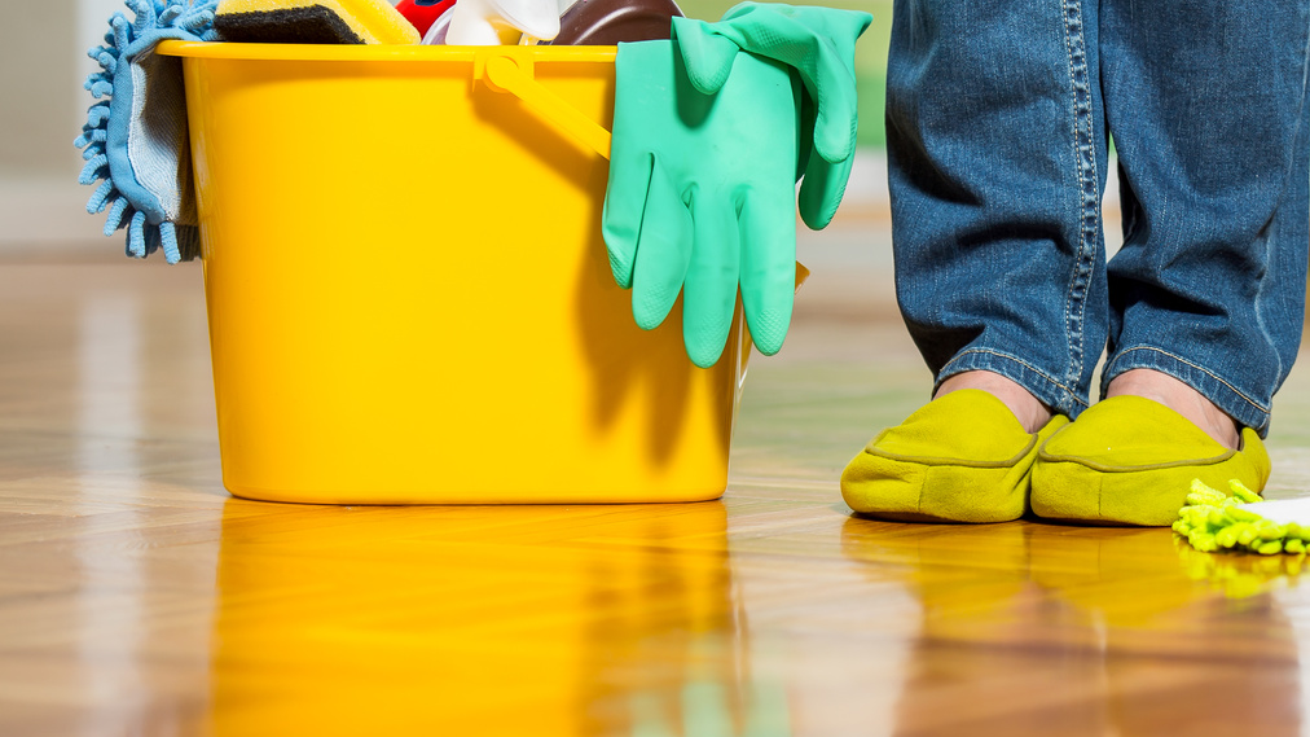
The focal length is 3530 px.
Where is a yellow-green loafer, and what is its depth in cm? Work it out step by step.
Location: (1134, 464)
Opposite edges: (1032, 476), (1266, 451)
Span in pixels = √((1266 − 1032)² + (476 − 451)²) = 235 px
Physical span ≈ 9.9 cm
Distance from the camera = focal length × physical span ÷ span in pixels = 3530 × 9.9 ÷ 235 = 148.7 cm
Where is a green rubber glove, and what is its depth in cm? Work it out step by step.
Location: (702, 196)
Opposite edges: (680, 20), (711, 365)
Span in pixels = √((711 − 680)² + (365 − 20)²) = 346 px
Physical span ≈ 14.5 cm
Distance from the camera = focal length × physical span ÷ span in pixels = 3530 × 14.5 ÷ 346 = 147.9 cm
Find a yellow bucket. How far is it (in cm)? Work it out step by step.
Location: (431, 285)
Opposite edges: (174, 48), (707, 499)
Span in pixels = √((707 − 174)² + (499 − 48)²) = 698 px
Physical span ≈ 29.9 cm
Distance from the camera = focal length × physical span ÷ span in pixels = 3530 × 29.9 ÷ 698 = 151.2 cm
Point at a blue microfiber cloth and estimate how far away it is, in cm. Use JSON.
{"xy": [145, 121], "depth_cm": 154.4}
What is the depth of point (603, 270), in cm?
150.9
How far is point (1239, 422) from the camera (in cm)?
155.7
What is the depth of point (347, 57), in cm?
149.7
